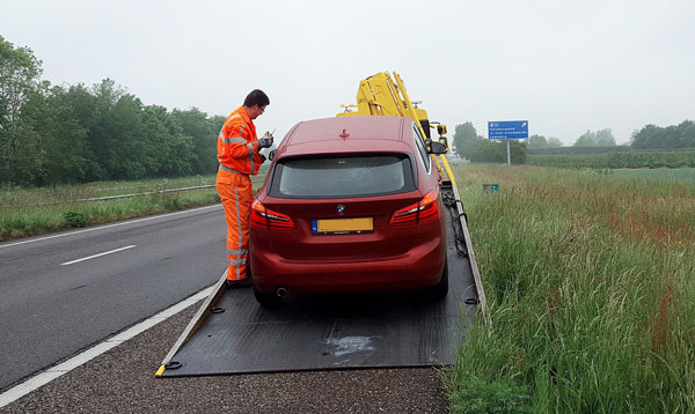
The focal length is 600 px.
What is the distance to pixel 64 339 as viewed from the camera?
209 inches

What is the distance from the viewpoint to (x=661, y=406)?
3.05 m

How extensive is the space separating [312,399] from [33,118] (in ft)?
209

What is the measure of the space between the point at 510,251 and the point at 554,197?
6.77 metres

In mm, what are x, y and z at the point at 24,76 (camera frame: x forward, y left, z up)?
(59875, 32220, 13015)

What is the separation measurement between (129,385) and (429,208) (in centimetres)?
257

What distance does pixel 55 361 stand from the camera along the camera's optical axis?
4.71 m

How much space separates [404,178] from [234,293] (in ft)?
7.36

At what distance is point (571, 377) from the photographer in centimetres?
328

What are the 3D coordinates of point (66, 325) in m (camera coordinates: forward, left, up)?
(5.79, 2.71, -1.15)

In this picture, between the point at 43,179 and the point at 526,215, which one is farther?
the point at 43,179

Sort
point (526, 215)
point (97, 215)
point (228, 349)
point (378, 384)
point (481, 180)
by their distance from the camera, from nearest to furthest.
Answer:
point (378, 384) < point (228, 349) < point (526, 215) < point (97, 215) < point (481, 180)

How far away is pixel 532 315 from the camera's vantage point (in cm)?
424

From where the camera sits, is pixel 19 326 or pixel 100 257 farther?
pixel 100 257

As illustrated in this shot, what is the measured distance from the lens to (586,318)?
4.07 m

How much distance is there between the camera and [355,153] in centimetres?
500

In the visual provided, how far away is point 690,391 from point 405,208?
2334 mm

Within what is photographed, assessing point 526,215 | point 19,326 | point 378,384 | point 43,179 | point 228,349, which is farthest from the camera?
point 43,179

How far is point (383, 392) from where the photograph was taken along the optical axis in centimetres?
378

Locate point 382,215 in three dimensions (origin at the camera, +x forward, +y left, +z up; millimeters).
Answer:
(4738, -279, -69)

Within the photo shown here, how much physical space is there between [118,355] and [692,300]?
4.38m

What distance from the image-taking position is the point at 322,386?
3.95 m

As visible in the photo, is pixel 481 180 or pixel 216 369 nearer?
pixel 216 369
